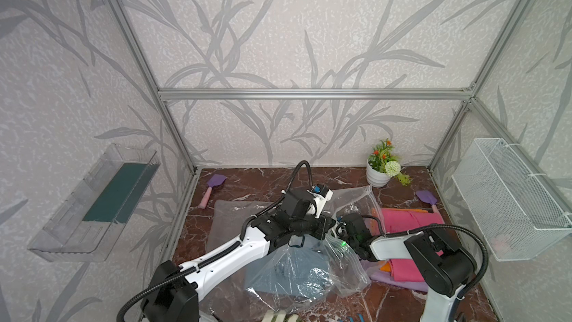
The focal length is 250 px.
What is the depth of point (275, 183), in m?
1.173
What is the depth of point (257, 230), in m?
0.562
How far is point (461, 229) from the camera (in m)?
0.511
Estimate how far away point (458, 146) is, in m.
1.089
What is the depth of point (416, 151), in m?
1.215
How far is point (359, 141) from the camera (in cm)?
117.1
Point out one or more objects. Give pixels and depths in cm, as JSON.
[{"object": "white pot artificial plant", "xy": [383, 164], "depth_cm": 103.0}]
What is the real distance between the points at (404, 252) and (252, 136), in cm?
81.1
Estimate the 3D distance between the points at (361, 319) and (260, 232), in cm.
47.3
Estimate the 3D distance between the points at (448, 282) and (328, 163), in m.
0.854
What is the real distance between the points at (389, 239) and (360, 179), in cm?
55.9
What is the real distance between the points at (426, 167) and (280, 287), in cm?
92.9
